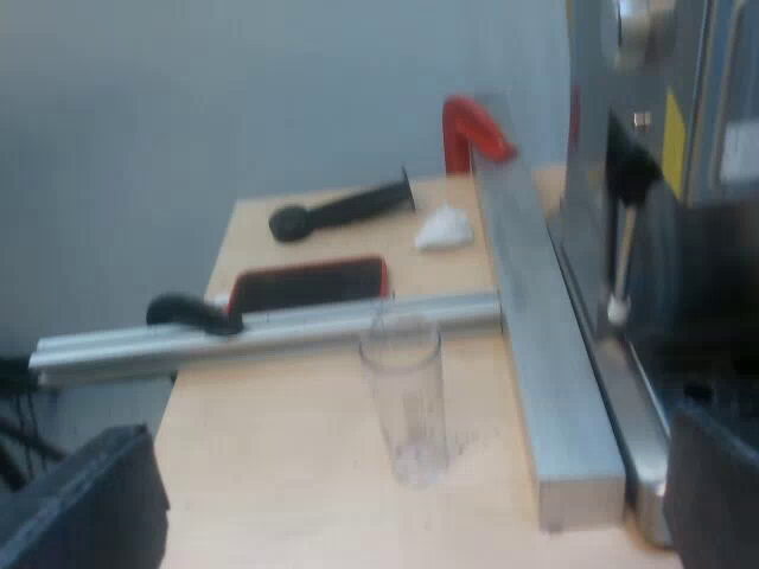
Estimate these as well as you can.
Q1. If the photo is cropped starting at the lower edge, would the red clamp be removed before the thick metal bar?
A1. No.

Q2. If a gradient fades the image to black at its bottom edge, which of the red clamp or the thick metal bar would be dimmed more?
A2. The thick metal bar.

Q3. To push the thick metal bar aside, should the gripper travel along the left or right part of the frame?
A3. Right.

